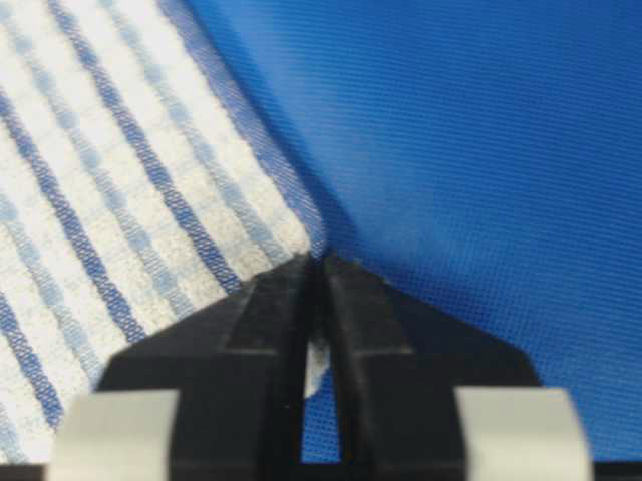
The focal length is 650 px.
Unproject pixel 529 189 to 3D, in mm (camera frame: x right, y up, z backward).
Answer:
(54, 15, -167)

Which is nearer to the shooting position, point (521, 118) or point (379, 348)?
point (379, 348)

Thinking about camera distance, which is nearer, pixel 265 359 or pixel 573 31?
pixel 265 359

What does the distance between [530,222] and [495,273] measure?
0.052ft

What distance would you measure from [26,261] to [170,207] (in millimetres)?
39

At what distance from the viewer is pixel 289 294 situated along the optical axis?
0.117 m

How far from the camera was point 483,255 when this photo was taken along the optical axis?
0.165m

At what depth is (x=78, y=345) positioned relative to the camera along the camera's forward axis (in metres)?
0.163

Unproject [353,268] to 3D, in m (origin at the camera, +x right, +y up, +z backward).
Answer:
(0.008, -0.004, -0.137)

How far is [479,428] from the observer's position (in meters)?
0.076

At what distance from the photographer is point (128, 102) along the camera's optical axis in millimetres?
174

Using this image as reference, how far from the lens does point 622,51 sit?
0.171m

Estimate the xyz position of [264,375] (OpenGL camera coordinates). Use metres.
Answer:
(-0.007, -0.016, -0.082)

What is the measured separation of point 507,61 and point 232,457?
13.5 centimetres

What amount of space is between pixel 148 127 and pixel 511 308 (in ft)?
0.342

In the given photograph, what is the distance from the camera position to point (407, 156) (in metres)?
0.170

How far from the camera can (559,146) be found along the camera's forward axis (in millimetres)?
168

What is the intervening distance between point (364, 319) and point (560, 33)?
4.42 inches

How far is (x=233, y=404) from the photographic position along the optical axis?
0.078 m

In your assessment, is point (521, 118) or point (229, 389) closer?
point (229, 389)

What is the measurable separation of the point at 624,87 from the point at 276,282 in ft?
0.358
